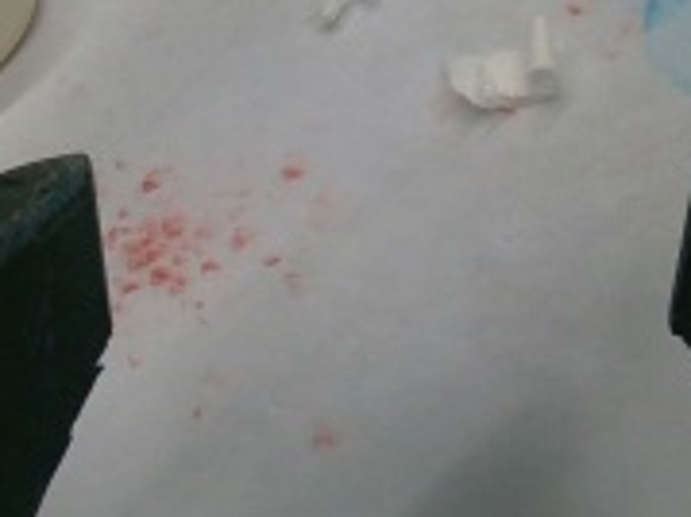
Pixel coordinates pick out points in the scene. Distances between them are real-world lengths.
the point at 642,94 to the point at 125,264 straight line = 10.7 cm.
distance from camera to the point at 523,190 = 15.5 cm.
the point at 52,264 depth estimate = 9.1 cm.
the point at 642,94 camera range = 15.9 cm.
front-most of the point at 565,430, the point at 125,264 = The point at 565,430.
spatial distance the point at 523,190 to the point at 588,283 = 2.3 cm.
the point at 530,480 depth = 12.8 cm.
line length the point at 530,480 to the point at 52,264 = 7.8 cm.
